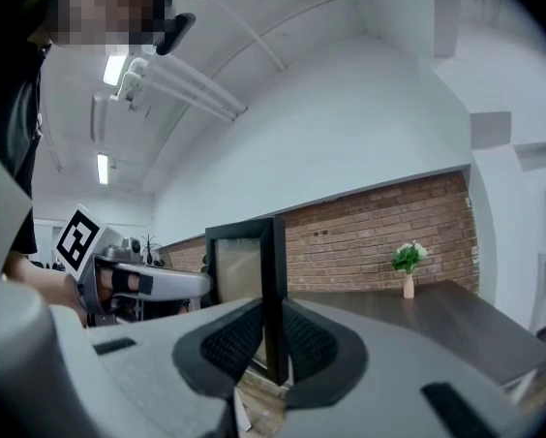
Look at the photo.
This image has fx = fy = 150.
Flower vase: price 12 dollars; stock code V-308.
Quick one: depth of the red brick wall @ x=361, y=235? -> around 90.9 cm
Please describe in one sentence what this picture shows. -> The picture shows an indoor space with high white walls and a section of brick, seen past a dark gripper in the foreground, with a vase of flowers on a dark surface to the right and part of a person at the left.
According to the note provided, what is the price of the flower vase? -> The price of the flower vase is 12 dollars.
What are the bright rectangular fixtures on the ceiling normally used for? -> Lighting the room.
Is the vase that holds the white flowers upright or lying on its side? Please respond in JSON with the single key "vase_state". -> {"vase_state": "upright"}
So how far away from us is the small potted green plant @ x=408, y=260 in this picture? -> around 55.4 cm
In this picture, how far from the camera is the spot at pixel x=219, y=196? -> around 166.9 cm
